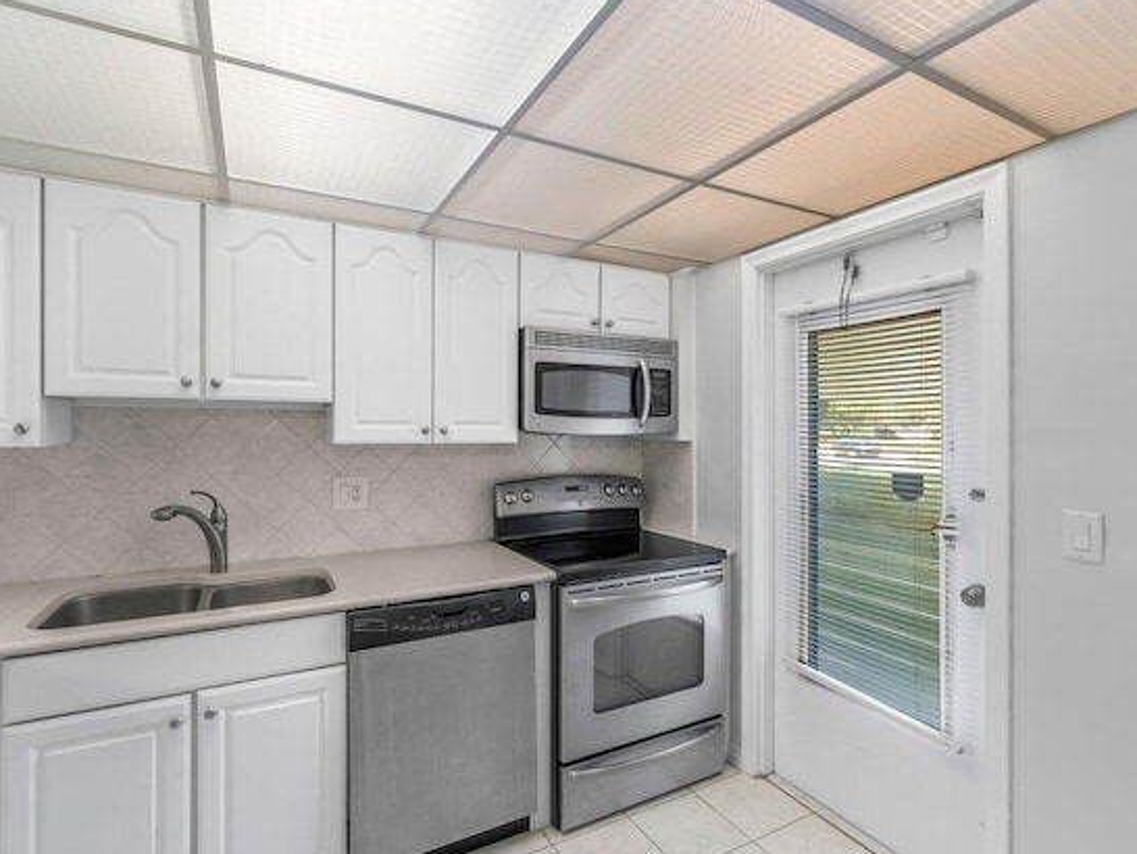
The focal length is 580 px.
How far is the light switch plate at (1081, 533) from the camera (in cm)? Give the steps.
Opposite edges: (1084, 510), (1084, 563)
Real size ≈ 13.1 cm
Apparent size = 563 − 510 = 53 px
Distance = focal length × real size / apparent size = 580 × 13.1 / 53 = 143.4 cm
